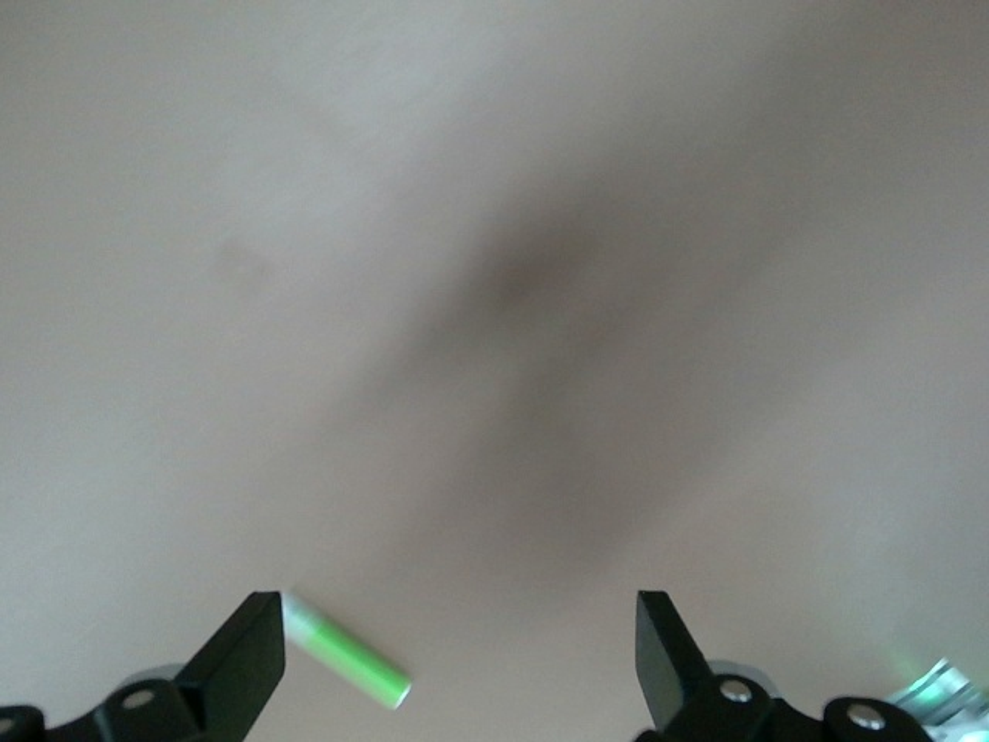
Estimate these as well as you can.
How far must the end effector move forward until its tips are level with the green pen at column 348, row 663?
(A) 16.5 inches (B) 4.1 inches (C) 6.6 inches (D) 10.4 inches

(D)

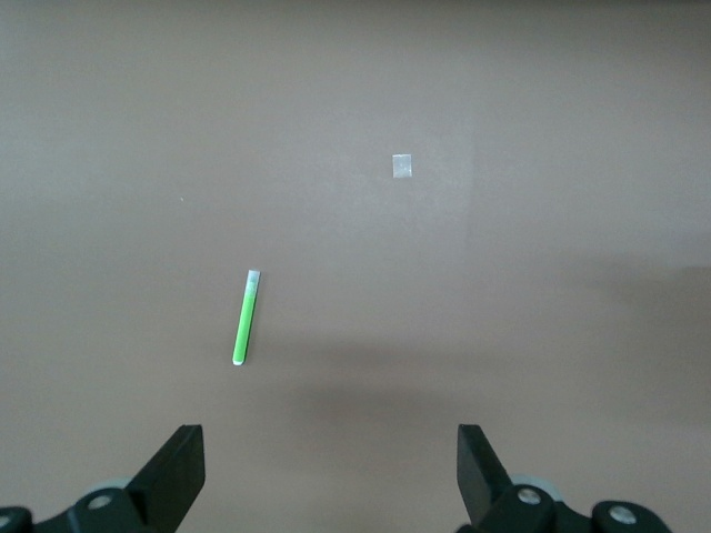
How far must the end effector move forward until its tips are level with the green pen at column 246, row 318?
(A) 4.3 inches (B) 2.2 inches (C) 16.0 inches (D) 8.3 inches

(C)

